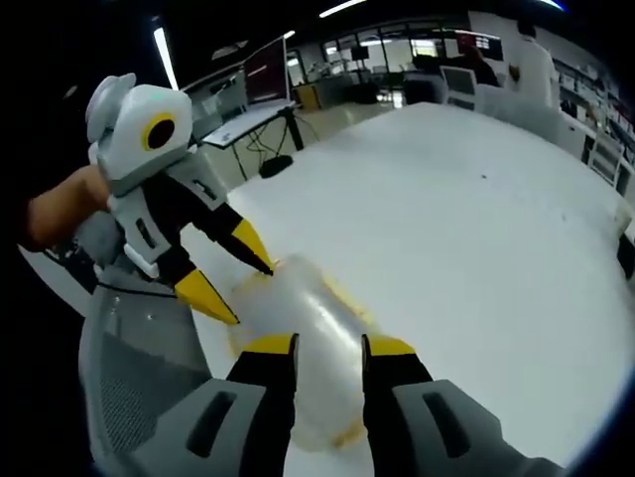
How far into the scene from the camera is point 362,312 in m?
0.230

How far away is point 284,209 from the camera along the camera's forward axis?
409mm

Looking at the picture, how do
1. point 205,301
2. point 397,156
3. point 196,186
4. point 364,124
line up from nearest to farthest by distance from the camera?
1. point 205,301
2. point 196,186
3. point 397,156
4. point 364,124

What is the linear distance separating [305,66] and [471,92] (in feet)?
14.319

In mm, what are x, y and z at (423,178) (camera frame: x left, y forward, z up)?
(-193, 372, 125)

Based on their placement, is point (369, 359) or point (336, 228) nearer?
point (369, 359)

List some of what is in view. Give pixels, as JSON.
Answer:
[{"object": "container", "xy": [303, 333]}]

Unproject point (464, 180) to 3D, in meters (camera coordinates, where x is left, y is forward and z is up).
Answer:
(-0.277, 0.340, 0.122)

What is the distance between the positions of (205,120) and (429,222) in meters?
5.837

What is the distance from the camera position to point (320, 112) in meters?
4.040

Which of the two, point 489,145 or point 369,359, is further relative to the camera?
point 489,145

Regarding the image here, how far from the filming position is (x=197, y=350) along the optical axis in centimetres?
25.3

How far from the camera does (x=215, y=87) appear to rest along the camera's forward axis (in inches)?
149.66

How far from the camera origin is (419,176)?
379mm

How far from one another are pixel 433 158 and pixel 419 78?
417.6cm

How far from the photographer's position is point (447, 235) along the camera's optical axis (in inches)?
10.61

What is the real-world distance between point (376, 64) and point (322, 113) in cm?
186.6

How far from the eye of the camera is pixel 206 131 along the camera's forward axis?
13.921 ft
